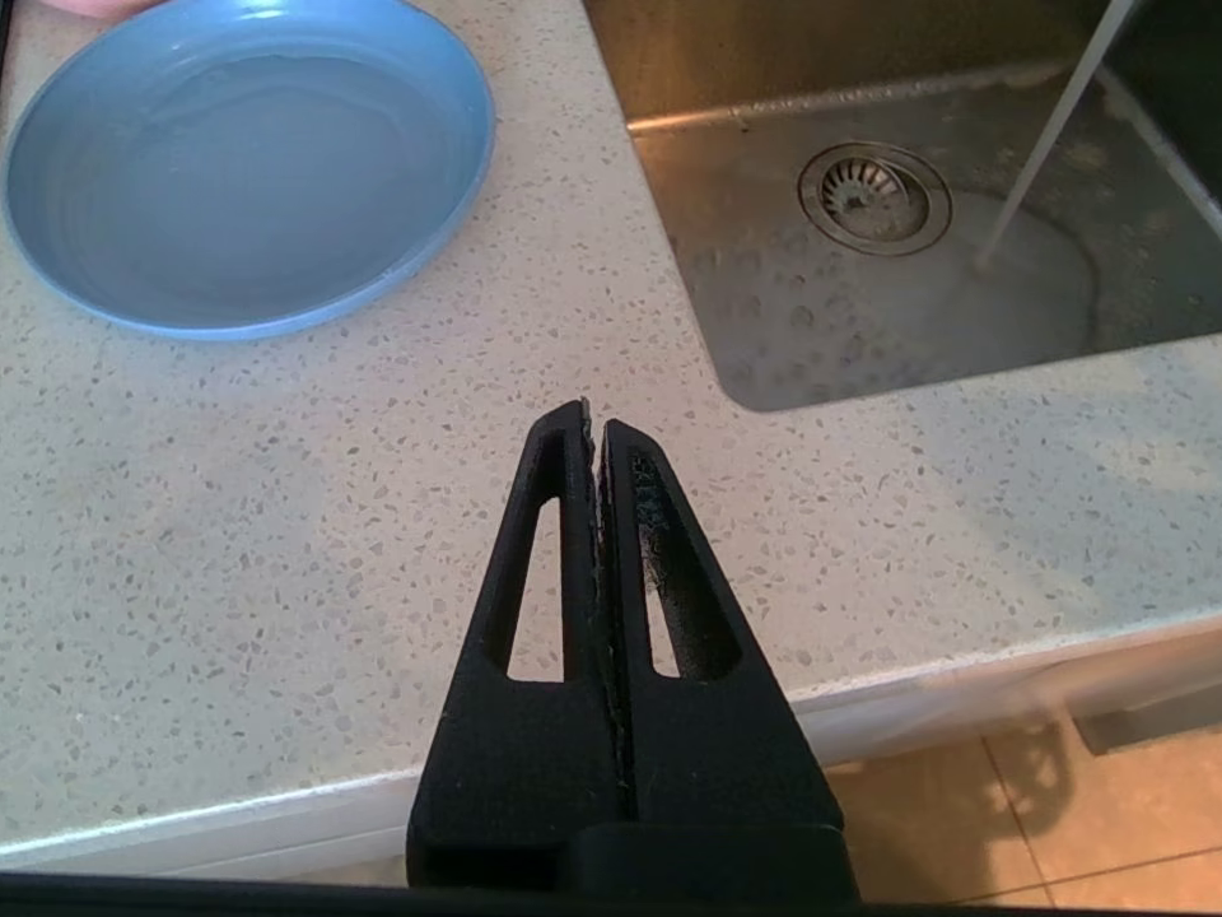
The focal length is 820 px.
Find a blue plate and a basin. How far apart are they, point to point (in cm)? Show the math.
Blue plate: at (252, 144), depth ≈ 37.3 cm
Basin: at (840, 116), depth ≈ 64.9 cm
Difference across the image ≈ 40.4 cm
Depth difference = 64.9 − 37.3 = 27.6 cm
Straight-line distance = √(difference across the image² + depth difference²) = √(40.4² + 27.6²) = 48.9 cm
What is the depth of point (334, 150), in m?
0.37
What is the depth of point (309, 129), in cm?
37.4
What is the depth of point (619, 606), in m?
0.09
